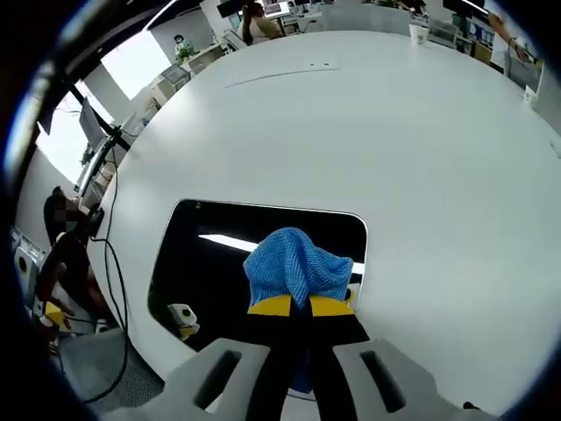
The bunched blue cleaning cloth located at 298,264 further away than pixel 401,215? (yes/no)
no
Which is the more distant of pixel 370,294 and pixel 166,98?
pixel 166,98
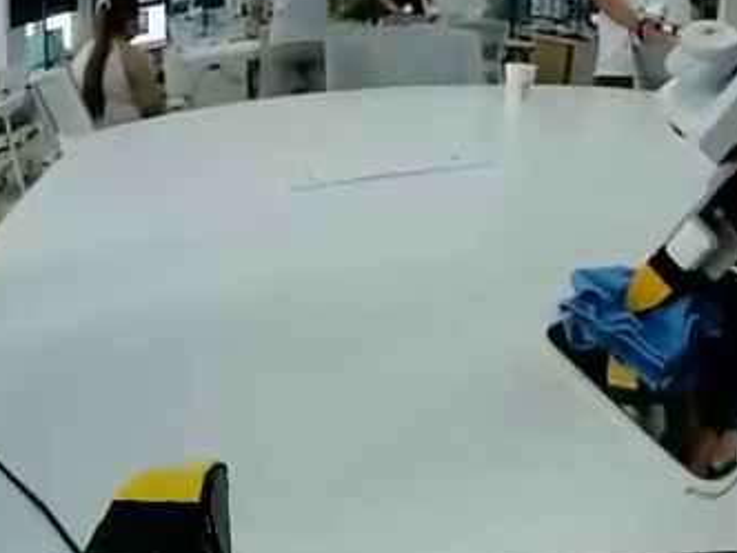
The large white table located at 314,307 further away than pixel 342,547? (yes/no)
yes
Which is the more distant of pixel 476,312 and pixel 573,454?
pixel 476,312
